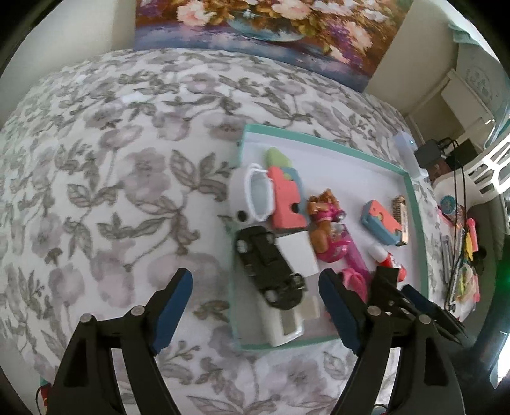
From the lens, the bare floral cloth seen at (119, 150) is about 19.2 centimeters away.
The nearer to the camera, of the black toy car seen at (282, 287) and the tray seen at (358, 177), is the black toy car.
